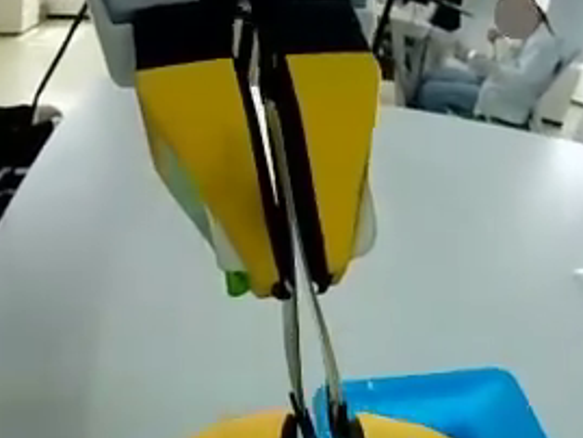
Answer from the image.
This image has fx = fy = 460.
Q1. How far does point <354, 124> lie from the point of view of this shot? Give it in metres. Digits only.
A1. 0.09

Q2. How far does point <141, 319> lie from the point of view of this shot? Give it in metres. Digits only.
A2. 0.29

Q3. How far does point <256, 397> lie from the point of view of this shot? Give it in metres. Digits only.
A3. 0.26

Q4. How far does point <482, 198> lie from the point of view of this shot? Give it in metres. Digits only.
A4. 0.54

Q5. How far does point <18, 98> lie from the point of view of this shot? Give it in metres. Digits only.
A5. 2.15

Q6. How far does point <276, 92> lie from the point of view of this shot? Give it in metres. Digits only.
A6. 0.10

